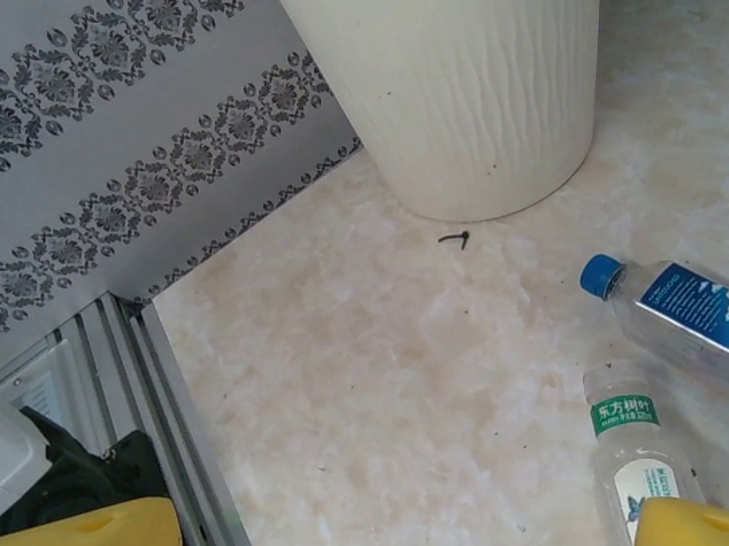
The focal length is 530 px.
Prompt: Looking through the wrist camera, on which side of the gripper would you find the white-capped bottle at pixel [639, 466]: left or right?
Response: right

Prompt: Assuming grippers parked at each side edge of the image and the closer one picks things up, will the right gripper pick up the white-capped bottle at pixel [639, 466]?
Response: yes

